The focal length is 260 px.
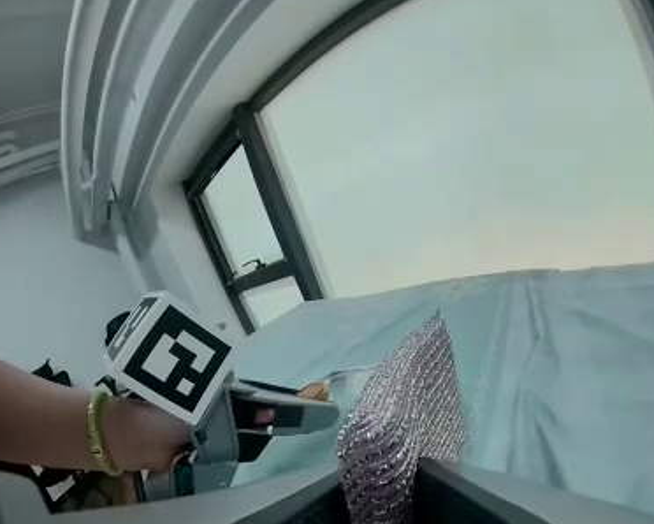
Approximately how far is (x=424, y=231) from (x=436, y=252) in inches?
3.91

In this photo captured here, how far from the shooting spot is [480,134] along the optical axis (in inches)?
31.22

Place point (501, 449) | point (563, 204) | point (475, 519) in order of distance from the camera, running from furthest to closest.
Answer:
1. point (563, 204)
2. point (501, 449)
3. point (475, 519)

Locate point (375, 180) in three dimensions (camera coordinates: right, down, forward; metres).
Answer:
(0.193, -0.349, 1.126)

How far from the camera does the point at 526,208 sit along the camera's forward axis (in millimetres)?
748

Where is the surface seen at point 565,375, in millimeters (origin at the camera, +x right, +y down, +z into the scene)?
(248, 109, 190)

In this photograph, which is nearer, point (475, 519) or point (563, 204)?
point (475, 519)

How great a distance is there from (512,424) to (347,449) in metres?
0.21

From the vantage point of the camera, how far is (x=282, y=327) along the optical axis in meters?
0.88

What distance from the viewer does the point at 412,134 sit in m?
0.96

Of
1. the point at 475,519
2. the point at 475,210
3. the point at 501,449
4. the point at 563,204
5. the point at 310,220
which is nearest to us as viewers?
the point at 475,519

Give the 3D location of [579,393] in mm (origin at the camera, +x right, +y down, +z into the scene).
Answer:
(238, 115, 159)

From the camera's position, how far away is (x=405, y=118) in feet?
3.15

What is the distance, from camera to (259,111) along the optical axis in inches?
57.75

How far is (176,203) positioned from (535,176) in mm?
2294

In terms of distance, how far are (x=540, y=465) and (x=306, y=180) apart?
55.60 inches

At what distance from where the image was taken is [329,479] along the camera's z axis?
6.8cm

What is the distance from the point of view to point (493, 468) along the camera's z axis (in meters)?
0.14

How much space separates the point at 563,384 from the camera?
0.18 meters

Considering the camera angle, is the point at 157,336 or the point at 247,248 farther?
the point at 247,248

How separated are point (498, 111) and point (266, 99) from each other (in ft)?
3.69

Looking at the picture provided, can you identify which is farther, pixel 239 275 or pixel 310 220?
pixel 239 275

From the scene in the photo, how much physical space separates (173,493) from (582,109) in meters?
1.16
